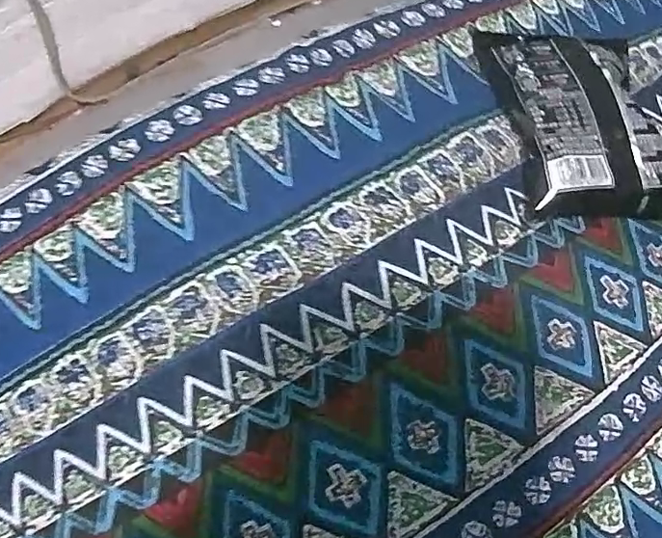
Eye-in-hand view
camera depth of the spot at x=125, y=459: 7.6 inches
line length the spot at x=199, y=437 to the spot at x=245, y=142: 5.0 inches
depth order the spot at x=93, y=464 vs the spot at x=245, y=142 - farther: The spot at x=245, y=142
